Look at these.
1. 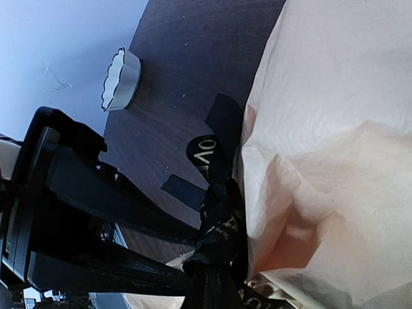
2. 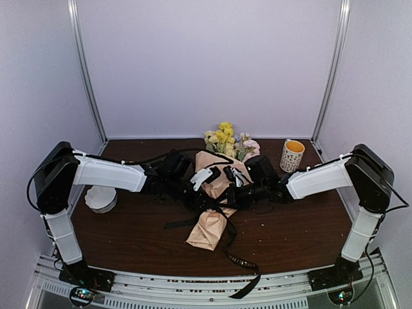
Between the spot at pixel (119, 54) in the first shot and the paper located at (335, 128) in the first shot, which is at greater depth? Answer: The spot at pixel (119, 54) in the first shot
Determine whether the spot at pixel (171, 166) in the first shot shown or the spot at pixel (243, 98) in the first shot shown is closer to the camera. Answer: The spot at pixel (243, 98) in the first shot shown
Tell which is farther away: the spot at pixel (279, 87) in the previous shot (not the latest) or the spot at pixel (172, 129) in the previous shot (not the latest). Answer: The spot at pixel (172, 129) in the previous shot (not the latest)
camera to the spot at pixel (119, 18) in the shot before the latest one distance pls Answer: ~48.0 centimetres
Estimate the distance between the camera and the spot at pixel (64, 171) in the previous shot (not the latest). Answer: ~8.0 centimetres
